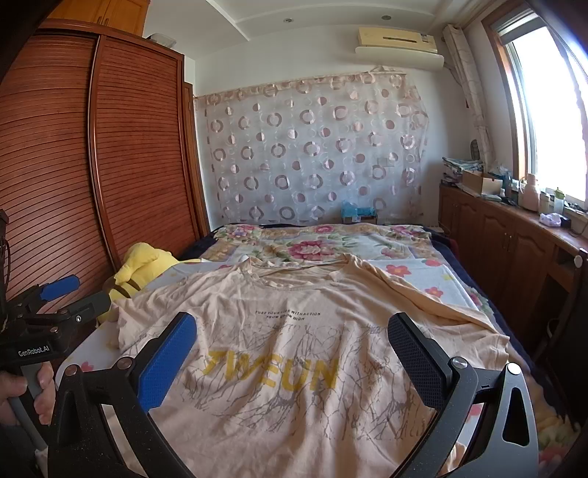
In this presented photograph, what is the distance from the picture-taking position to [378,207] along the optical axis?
1971 mm

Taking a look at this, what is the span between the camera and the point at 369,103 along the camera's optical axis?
1622 mm

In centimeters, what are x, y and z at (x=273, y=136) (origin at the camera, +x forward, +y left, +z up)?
(189.7, 16.3, 103.2)

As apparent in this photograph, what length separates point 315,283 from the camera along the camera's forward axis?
0.418m

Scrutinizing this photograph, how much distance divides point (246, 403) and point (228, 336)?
0.116m

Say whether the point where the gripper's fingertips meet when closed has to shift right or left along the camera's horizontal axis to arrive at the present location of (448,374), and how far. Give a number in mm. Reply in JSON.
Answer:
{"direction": "right", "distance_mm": 52}

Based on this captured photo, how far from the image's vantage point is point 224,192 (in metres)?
2.181

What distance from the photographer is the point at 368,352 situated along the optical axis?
0.247m

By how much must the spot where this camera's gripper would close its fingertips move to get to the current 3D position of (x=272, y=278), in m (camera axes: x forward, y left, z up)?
(0.320, 0.039, -0.018)

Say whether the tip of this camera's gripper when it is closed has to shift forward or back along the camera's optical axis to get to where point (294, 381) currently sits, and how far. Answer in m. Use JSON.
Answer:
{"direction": "forward", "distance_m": 0.096}

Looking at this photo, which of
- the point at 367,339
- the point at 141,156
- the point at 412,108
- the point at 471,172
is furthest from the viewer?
the point at 412,108

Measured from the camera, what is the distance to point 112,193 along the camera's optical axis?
0.710 metres

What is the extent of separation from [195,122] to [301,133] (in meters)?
1.094

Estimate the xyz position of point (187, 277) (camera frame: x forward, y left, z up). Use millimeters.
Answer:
(467, 230, -58)

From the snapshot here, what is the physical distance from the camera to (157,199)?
101.4cm

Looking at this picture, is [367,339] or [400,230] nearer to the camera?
[367,339]

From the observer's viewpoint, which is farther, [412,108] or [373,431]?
[412,108]

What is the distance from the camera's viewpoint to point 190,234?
1301mm

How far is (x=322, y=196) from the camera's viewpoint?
2.045 metres

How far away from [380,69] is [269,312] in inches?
87.30

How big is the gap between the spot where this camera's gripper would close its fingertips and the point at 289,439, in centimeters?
13.9

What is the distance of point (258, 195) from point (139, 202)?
1348 mm

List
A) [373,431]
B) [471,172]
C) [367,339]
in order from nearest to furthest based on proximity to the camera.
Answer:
1. [373,431]
2. [367,339]
3. [471,172]

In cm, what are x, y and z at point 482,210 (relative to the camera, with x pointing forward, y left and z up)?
(112.5, -128.4, 27.1)

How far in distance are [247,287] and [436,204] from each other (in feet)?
6.881

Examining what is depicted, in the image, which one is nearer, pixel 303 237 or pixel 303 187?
pixel 303 237

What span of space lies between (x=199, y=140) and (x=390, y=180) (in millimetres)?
1885
